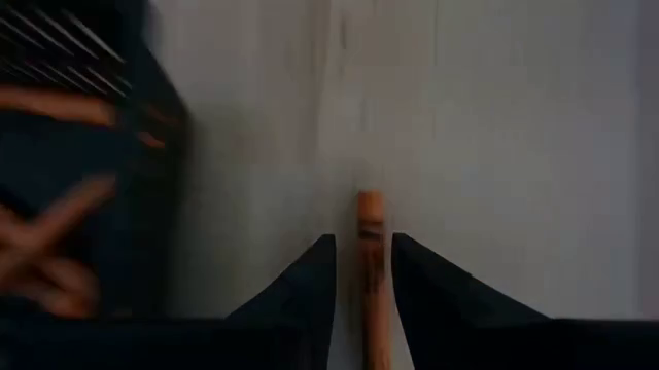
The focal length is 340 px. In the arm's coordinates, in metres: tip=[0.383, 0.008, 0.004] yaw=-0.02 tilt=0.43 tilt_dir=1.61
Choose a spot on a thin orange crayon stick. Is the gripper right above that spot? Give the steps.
Thin orange crayon stick: pixel (371, 258)
Spot straight below the gripper: (365, 243)
Error right in the picture ≈ 0.002 m
Error up in the picture ≈ -0.005 m
Picture right, in the arm's axes = (cos(yaw), sin(yaw)) = (cos(-0.02), sin(-0.02)) = (1.000, -0.020)
Picture up, in the arm's axes = (-sin(yaw), cos(yaw)) = (0.020, 1.000)
Move = error right · picture right + error up · picture up = 0.002 · (1.000, -0.020) + (-0.005) · (0.020, 1.000) = (0.002, -0.005) m
Target = tip + move = (0.383, 0.008) + (0.002, -0.005) = (0.385, 0.003) m
Distance to move = √(0.002² + (-0.005)²) = 0.005 m
Lined up (within 0.02 m)? 0.005 < 0.02, so yes
